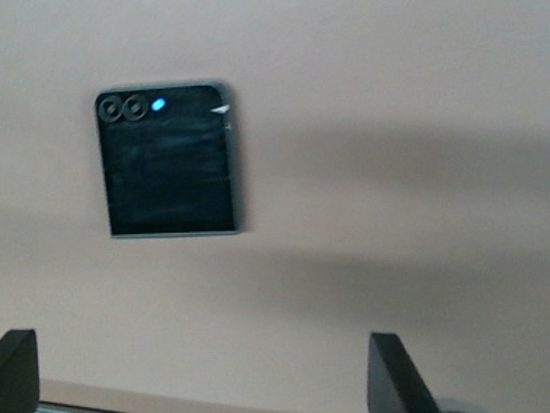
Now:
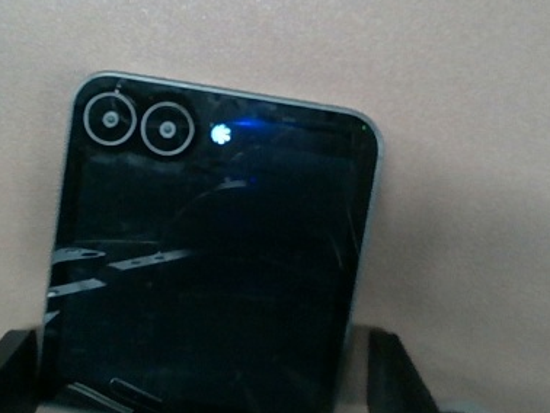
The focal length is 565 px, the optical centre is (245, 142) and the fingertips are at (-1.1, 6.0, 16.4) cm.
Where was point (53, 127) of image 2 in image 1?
[88, 118]
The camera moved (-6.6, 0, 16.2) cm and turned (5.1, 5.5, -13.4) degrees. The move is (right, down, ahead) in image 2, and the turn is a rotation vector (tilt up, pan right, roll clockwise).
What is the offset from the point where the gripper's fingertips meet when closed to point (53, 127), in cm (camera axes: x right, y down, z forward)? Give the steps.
Same point in image 1: (88, 118)
Lens distortion: small
Without the rotation = (88, 118) rotated by (-5.1, -5.5, 13.4) degrees = (33, 125)
Shift in x = 33 - 53 = -20 px
Pixels from centre = 33 - 245 = -212 px
Depth = (focal length * move right - pixels from centre * move ahead) / shift = (565 * (-6.6) - (-212) * 16.2) / (-20) = (-3729 - (-3434.4)) / (-20) = -294.6 / (-20) = 14.7 cm
Right of the camera = (x - centre x) * depth / focal length = (53 - 245) * 14.7 / 565 = -5.0 cm
Down from the camera = (y - centre y) * depth / focal length = (127 - 142) * 14.7 / 565 = -0.4 cm
From the fingertips = (right, down, depth) - fingertips = (-5.0, -0.4, 14.7) - (-1.1, 6.0, 16.4) = (-3.9, -6.4, -1.7) cm
Between the fingers? no
